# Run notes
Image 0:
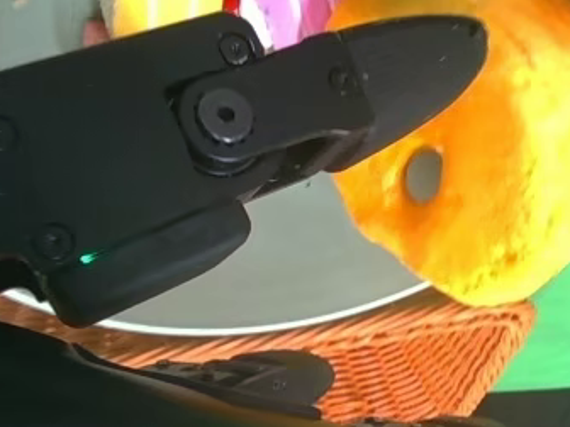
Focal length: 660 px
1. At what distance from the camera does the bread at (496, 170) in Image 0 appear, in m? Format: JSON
{"value_m": 0.170}
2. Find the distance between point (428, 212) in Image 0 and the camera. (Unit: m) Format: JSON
{"value_m": 0.203}
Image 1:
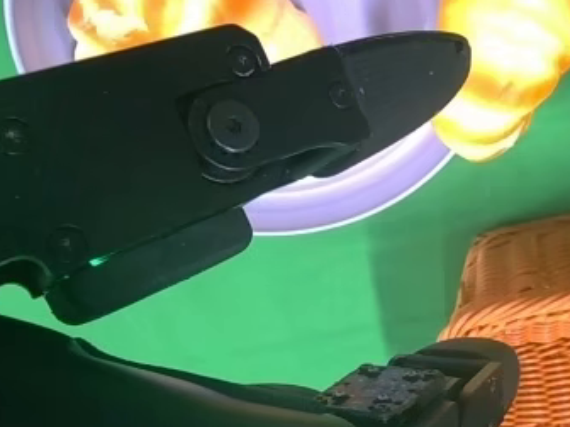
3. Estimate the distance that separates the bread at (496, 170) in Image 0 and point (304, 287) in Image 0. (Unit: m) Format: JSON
{"value_m": 0.099}
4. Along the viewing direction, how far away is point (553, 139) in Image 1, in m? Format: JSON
{"value_m": 0.339}
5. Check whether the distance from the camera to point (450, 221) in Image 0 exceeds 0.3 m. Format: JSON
{"value": false}
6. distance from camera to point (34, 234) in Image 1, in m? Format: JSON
{"value_m": 0.074}
